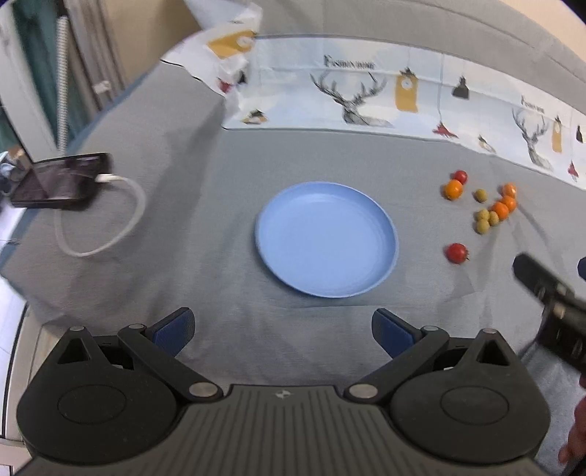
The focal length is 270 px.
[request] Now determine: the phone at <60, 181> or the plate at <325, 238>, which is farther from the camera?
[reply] the plate
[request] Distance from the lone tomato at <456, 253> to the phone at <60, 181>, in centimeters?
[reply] 53.5 cm
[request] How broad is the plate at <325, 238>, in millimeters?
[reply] 200 mm
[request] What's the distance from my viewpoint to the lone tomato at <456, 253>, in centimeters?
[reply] 35.6 cm
